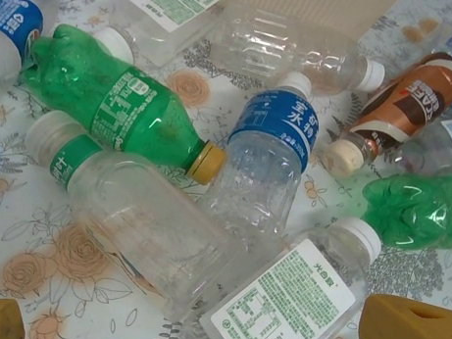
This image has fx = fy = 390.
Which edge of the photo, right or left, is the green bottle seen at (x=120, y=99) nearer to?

Left

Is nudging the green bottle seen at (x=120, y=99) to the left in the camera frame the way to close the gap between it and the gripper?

No

